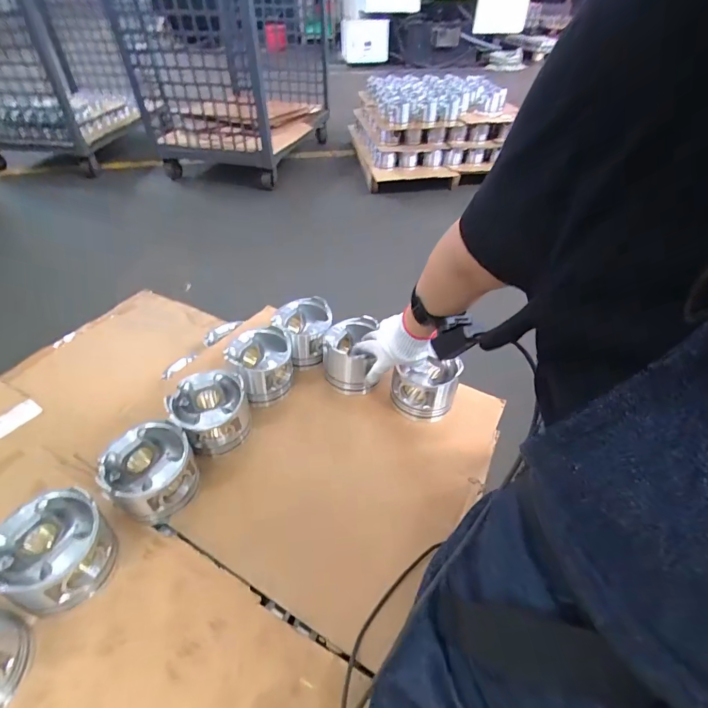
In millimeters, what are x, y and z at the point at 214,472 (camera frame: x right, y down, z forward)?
(-213, 181, 617)

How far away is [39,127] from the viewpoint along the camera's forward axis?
6.432 feet

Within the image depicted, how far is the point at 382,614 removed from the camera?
0.471 meters

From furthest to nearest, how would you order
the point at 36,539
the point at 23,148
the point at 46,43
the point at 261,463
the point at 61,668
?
the point at 23,148, the point at 46,43, the point at 261,463, the point at 36,539, the point at 61,668

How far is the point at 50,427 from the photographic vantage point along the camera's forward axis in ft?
2.561

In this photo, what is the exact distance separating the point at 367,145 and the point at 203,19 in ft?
3.337

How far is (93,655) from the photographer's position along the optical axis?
0.443m

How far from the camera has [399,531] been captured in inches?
21.97

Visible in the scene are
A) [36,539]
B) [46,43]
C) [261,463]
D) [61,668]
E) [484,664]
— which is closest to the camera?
[484,664]

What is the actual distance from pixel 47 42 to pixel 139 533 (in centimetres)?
227.2

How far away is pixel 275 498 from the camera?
60.4cm

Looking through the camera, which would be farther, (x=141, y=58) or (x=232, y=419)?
(x=141, y=58)

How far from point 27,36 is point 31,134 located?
0.488 meters

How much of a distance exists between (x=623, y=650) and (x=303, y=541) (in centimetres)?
43.0

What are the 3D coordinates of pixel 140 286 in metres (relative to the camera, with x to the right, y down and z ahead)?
(-1.267, -0.403, 2.401)

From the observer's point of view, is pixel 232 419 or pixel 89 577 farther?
pixel 232 419

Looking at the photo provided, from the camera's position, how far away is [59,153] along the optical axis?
209.8 centimetres

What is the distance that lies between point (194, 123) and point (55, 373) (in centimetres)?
177.8

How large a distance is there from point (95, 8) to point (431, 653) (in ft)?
9.098

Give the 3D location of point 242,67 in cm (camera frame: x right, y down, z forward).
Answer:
(-56.5, -145.0, 204.6)

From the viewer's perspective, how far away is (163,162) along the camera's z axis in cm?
219.3

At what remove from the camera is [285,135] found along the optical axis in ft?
7.665

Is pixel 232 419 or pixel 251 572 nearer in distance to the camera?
pixel 251 572
